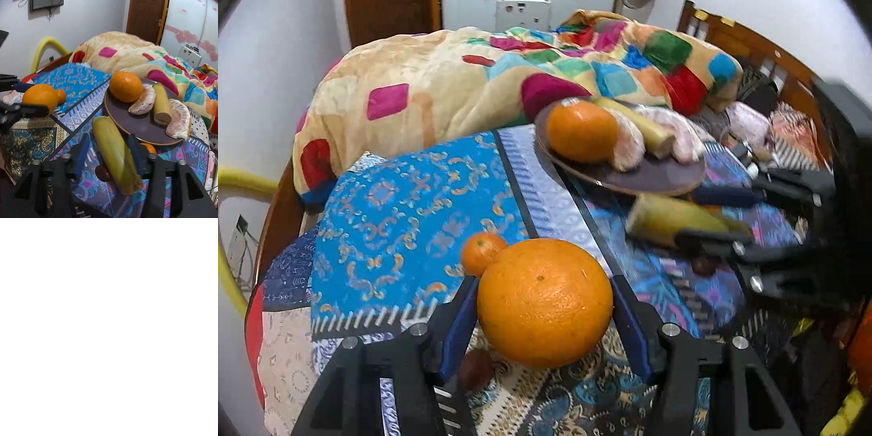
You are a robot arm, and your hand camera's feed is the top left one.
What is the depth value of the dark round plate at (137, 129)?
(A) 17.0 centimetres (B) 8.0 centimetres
A
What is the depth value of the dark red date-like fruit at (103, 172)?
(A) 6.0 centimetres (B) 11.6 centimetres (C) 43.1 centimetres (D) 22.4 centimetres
B
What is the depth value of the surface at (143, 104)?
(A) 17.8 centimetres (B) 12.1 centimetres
A
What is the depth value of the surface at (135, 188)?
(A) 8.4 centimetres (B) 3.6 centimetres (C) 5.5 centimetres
A
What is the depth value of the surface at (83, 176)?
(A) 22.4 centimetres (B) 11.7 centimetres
B
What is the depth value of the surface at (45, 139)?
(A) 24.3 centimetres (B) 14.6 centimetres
B
